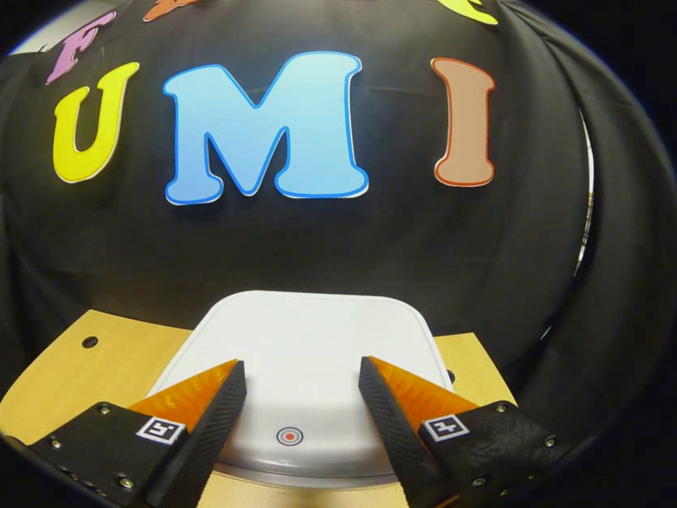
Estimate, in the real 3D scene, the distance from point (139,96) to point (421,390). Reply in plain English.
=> I get 60 centimetres.
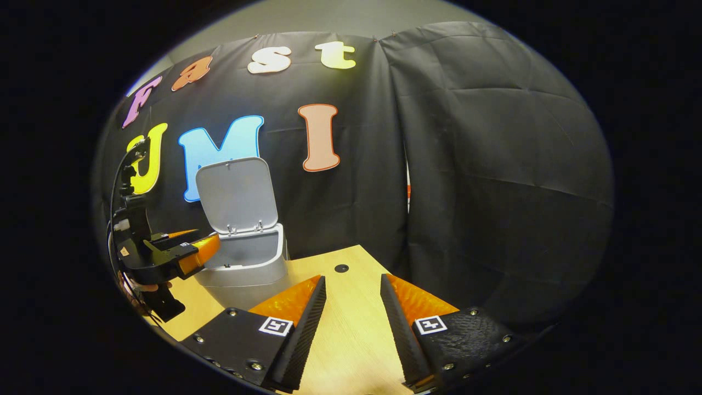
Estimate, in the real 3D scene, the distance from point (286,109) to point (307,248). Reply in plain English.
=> I get 63 centimetres.
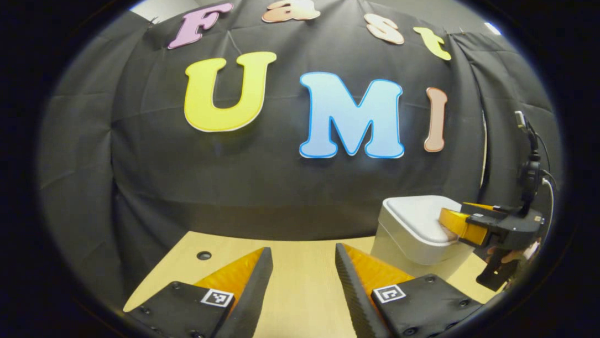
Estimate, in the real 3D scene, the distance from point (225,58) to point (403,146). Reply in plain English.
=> I get 75 centimetres.
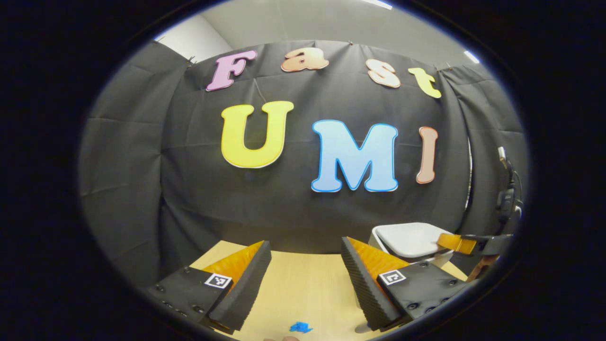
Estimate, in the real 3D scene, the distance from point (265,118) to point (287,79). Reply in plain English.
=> I get 25 centimetres.
